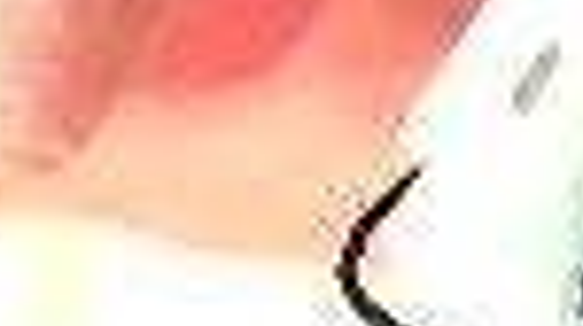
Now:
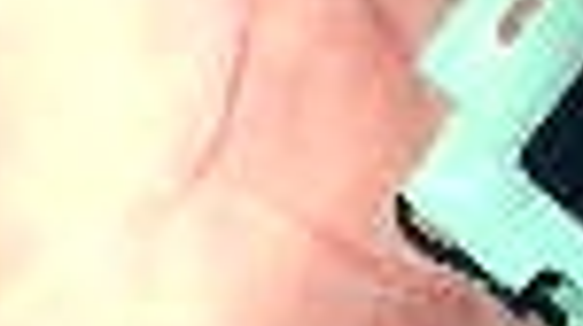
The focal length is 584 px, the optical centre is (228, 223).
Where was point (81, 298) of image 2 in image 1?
[103, 215]
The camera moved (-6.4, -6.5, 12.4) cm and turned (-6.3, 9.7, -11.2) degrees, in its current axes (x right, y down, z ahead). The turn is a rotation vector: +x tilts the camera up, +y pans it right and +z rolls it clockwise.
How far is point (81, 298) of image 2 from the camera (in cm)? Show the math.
Match in image 1: (103, 215)
Lens distortion: small
Corrected for the turn = (103, 215) rotated by (6.3, -9.7, 11.2) degrees = (4, 113)
Disparity in y = 113 - 298 = -185 px
Pixels from centre = 113 - 223 = -110 px
Depth = (focal length · move down - pixels from centre · move ahead) / disparity = (584 · (-6.5) - (-110) · 12.4) / (-185) = (-3796 - (-1364)) / (-185) = -2432 / (-185) = 13.1 cm
